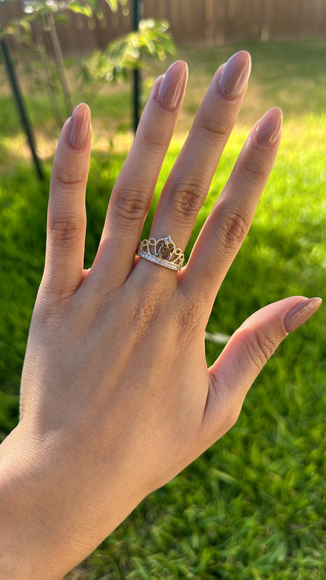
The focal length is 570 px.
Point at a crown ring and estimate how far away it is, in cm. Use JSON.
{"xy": [162, 252], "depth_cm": 21.6}
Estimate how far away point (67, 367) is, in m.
0.208
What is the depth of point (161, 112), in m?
0.210
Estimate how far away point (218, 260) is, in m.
0.223
